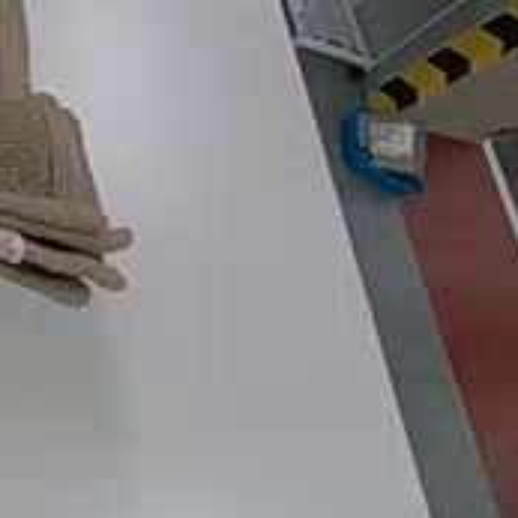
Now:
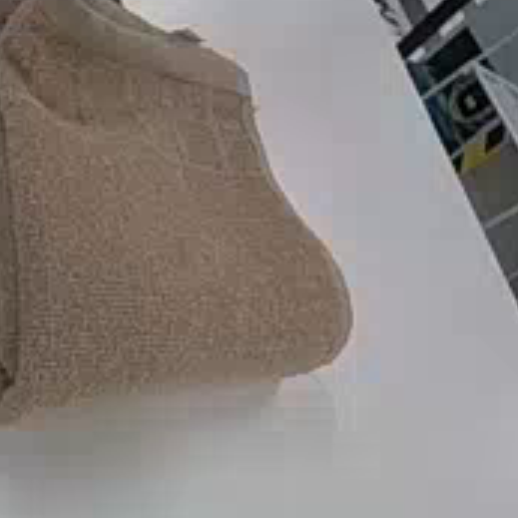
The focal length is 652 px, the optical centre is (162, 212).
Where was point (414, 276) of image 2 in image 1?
out of view
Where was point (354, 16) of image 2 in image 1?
out of view
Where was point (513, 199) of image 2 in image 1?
out of view
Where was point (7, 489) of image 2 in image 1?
out of view
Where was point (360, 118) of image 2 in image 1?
out of view
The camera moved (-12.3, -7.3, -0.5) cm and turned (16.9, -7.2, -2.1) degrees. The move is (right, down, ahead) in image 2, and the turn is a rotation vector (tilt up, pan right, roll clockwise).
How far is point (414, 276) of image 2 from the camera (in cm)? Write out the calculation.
Match in image 1: out of view, so can't triangulate
Depth by eye ≈ 46.5 cm
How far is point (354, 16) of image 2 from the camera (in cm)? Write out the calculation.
Match in image 1: out of view, so can't triangulate
Depth by eye ≈ 69.2 cm
